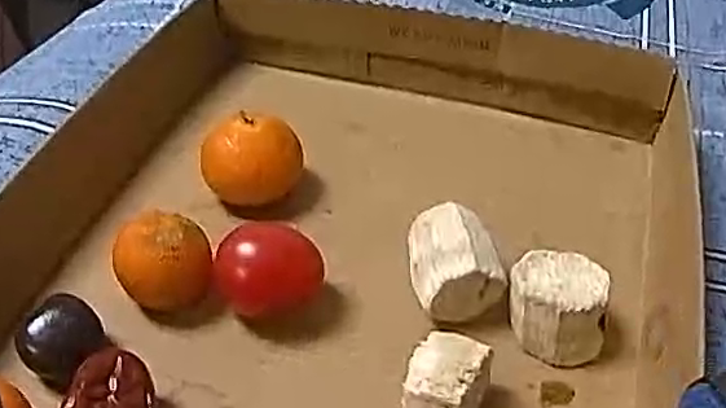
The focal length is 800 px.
Comparing the cardboard tray at (536, 134) with the red tomato at (269, 268), the nearer to the camera is the red tomato.
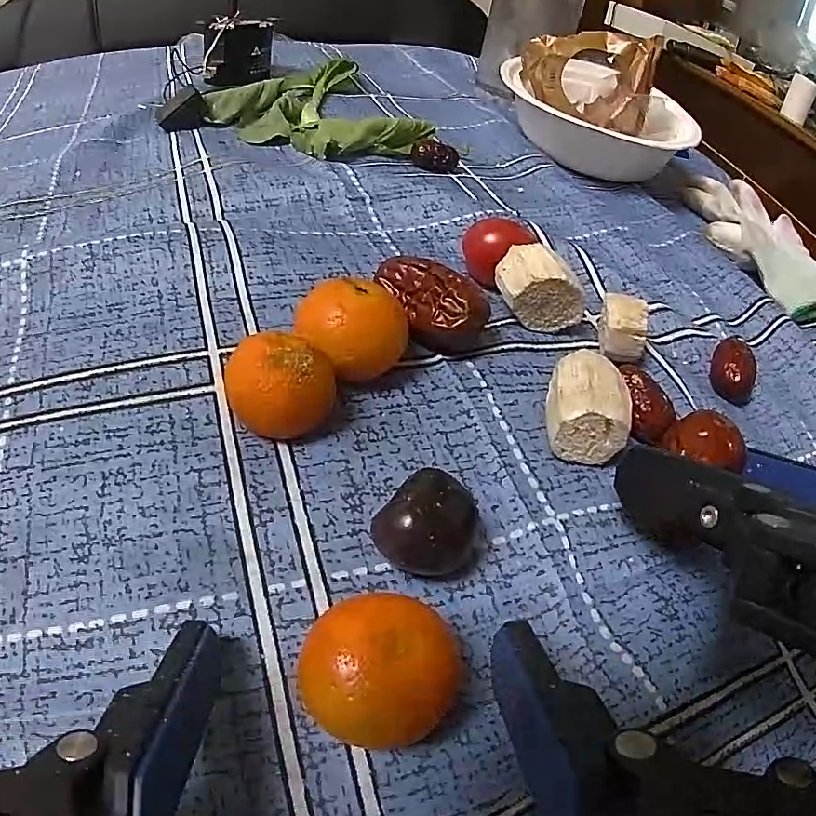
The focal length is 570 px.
Comparing the small dark fruit at (423, 529) with the white bowl at (583, 147), the nearer to the camera is the small dark fruit.
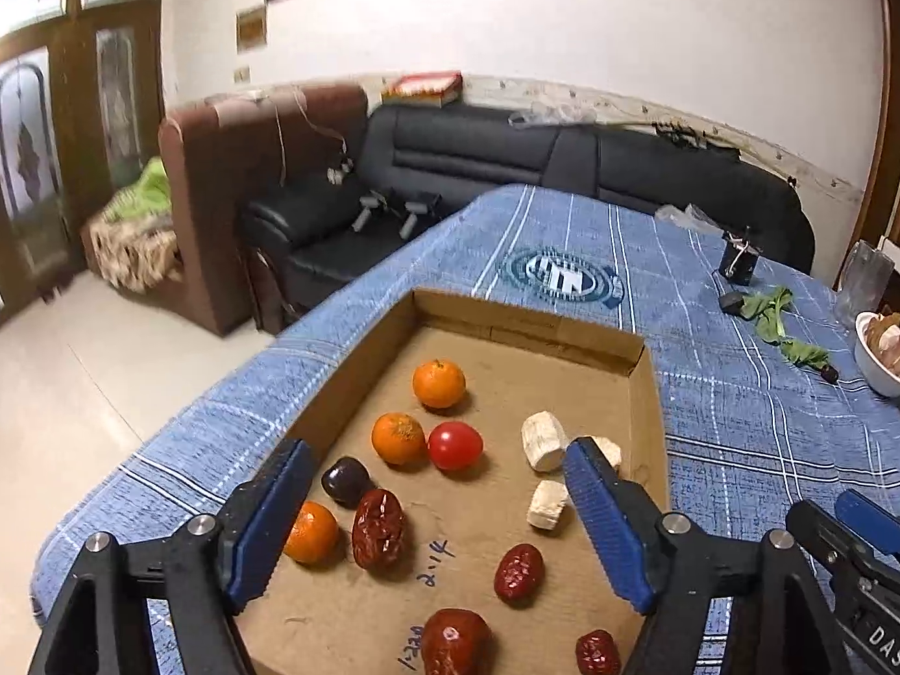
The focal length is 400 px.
Comparing the cardboard tray at (328, 637) with the red tomato at (453, 446), the nearer to the camera is the cardboard tray.
